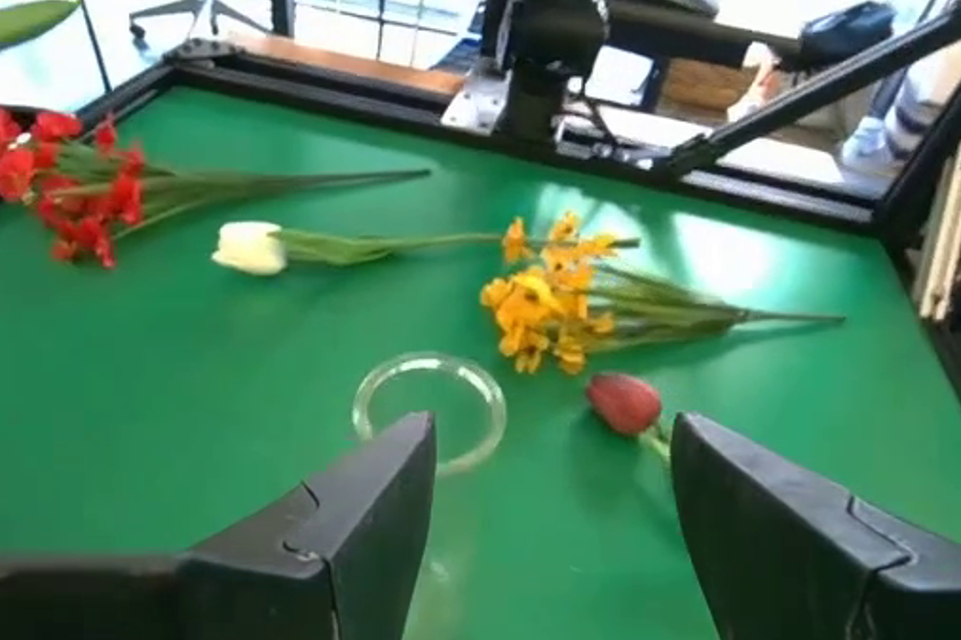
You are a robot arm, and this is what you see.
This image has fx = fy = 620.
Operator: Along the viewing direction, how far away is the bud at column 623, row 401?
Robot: The bud at column 623, row 401 sits about 36.0 cm away.
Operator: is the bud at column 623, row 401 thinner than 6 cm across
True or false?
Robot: True
